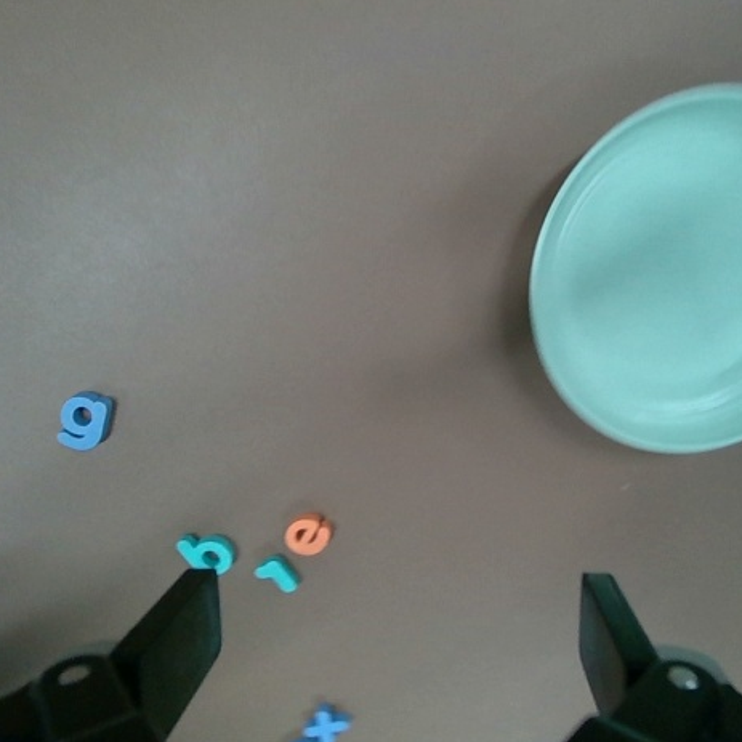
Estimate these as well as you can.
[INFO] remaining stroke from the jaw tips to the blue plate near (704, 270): 20 centimetres
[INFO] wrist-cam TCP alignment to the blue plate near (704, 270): 16 centimetres to the right; 9 centimetres up
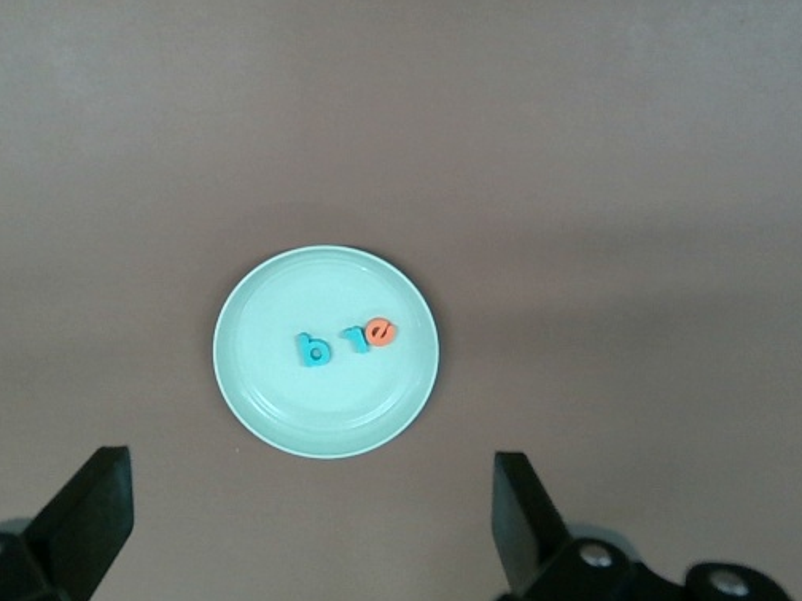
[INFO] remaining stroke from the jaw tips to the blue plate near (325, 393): 39 centimetres
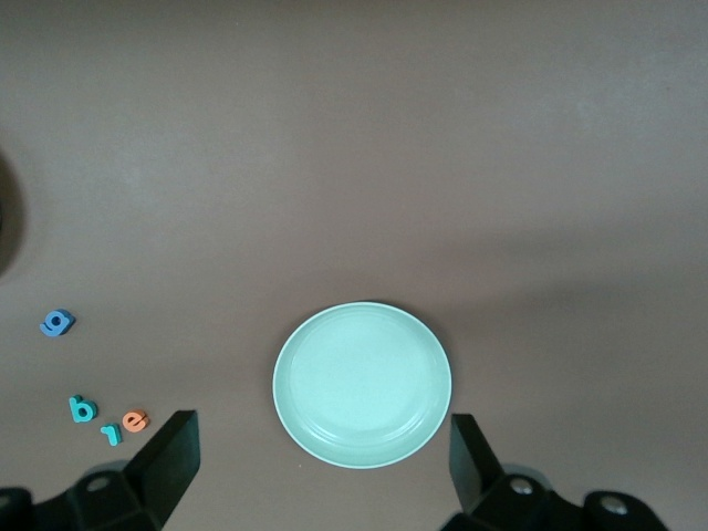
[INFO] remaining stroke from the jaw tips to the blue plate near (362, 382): 32 centimetres
